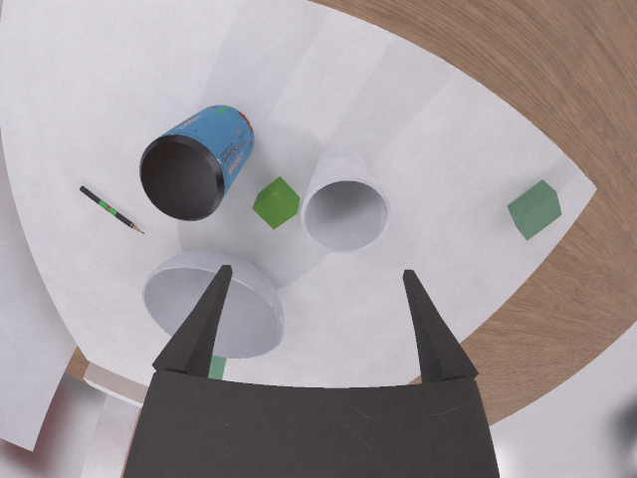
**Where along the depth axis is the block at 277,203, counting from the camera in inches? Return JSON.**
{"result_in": 11.4}

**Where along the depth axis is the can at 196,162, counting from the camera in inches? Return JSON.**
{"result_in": 7.1}

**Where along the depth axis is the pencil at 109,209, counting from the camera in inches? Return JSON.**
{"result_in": 12.8}

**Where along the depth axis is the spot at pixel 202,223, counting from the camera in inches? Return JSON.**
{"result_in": 13.7}

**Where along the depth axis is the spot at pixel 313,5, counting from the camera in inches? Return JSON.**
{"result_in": 7.7}

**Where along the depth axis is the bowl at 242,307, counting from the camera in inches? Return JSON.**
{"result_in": 17.0}

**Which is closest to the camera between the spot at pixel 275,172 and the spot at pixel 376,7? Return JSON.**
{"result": "spot at pixel 275,172"}

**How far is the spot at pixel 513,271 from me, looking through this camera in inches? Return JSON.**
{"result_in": 15.4}

